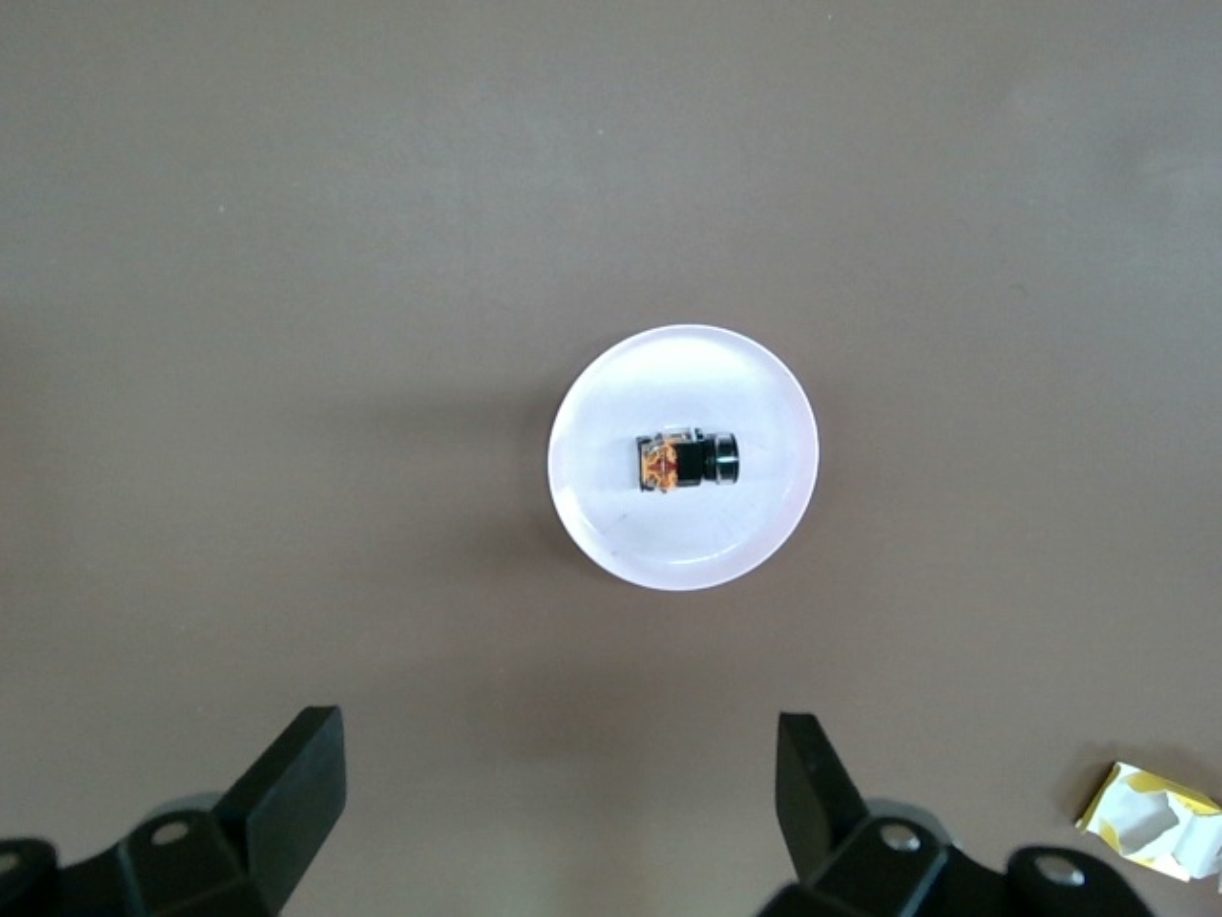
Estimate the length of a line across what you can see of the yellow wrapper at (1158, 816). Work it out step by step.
Real size ≈ 7.3 cm
Endpoints: (1139, 863), (1173, 782)
Size in pixels = √((1173 − 1139)² + (863 − 782)²) = 88 px
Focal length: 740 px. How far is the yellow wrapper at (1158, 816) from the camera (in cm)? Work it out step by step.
Distance = focal length × real size ÷ size in pixels = 740 × 7.3 ÷ 88 = 61.4 cm
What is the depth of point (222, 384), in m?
0.484
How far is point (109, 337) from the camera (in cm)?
47.1
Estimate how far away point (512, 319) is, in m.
0.490
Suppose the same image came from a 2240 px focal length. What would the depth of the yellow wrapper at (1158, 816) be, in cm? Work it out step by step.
Distance = focal length × real size ÷ size in pixels = 2240 × 7.3 ÷ 88 = 185.8 cm
